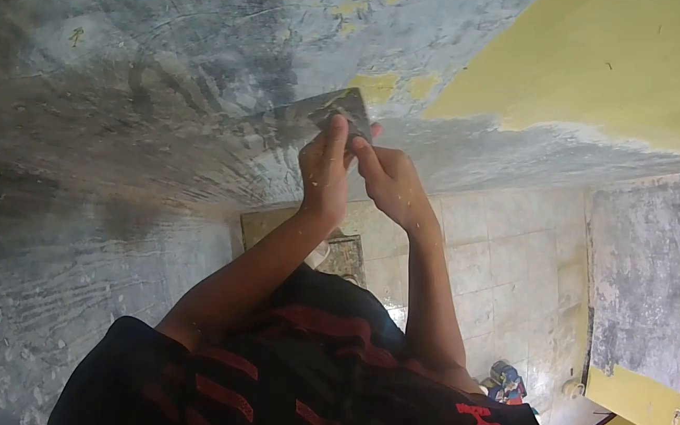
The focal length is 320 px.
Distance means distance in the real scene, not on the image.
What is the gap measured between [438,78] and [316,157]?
17.9cm

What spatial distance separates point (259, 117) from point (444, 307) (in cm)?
36.7

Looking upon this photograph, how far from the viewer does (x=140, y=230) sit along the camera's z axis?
0.784 m

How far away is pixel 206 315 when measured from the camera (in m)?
0.363

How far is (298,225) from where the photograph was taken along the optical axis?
1.268ft

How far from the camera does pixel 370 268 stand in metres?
2.284

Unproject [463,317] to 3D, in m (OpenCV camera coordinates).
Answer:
(0.977, 0.829, 2.317)

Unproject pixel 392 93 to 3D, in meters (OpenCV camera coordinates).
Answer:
(0.065, -0.154, 0.390)

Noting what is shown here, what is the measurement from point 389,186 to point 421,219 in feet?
0.191

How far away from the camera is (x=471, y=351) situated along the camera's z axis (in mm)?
2351

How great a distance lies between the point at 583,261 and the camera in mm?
2420

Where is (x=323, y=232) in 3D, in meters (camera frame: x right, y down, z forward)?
(-0.021, 0.025, 0.402)

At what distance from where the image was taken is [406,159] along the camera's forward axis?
40.3 cm

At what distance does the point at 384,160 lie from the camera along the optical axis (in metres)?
0.396

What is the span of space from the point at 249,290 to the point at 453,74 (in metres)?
0.355

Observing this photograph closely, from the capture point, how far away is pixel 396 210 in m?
0.391

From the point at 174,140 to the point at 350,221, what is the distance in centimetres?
175.7

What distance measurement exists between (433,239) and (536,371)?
9.678 feet
